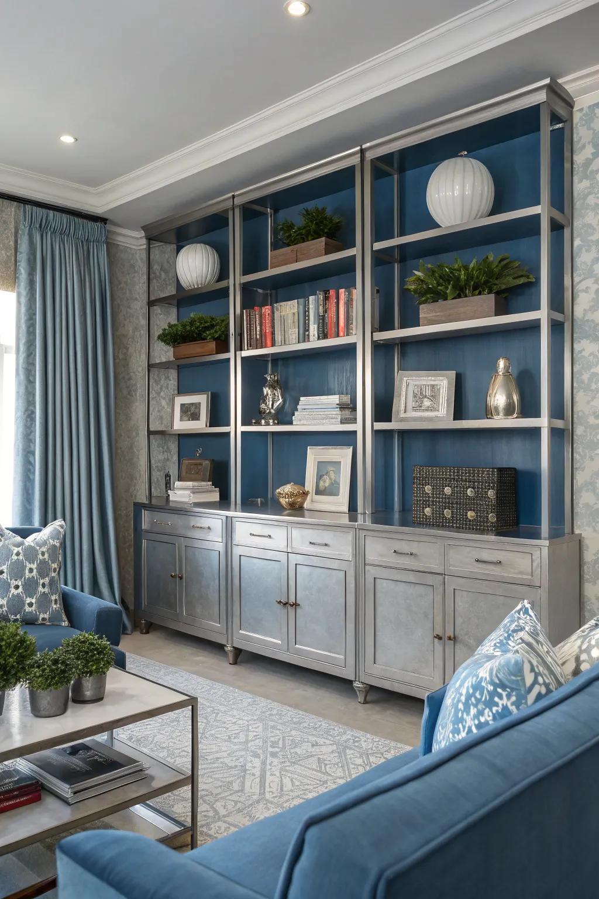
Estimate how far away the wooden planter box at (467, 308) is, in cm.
316.4
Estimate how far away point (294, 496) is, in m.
3.924
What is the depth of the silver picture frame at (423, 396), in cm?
343.2
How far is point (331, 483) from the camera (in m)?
3.926
